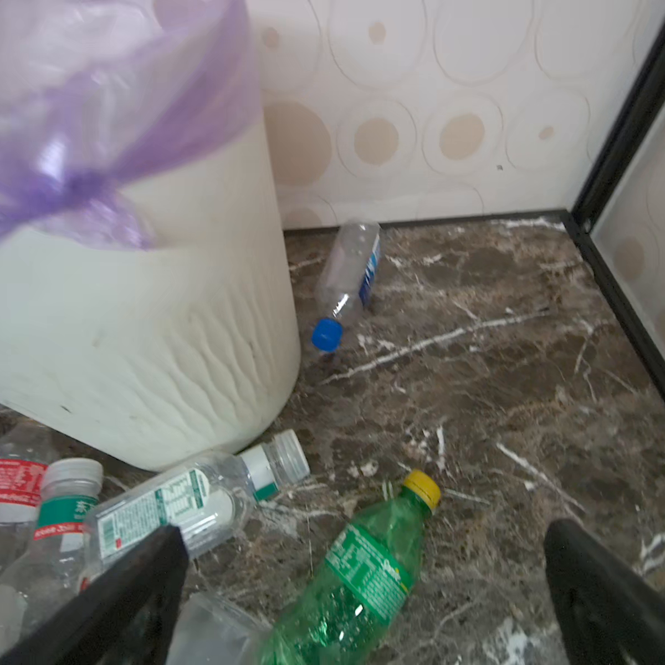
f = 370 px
So in this frame, is the gripper off to the left or the right of the blue-capped bottle seen at <349, 276>? right
Suppose the green bottle seen at <352, 575> doesn't move. Would the blue-capped bottle seen at <349, 276> have to travel farther from the camera or closer to the camera to reach it? closer
If the blue-capped bottle seen at <349, 276> is your reference, is the green bottle seen at <352, 575> up or down in this image? down
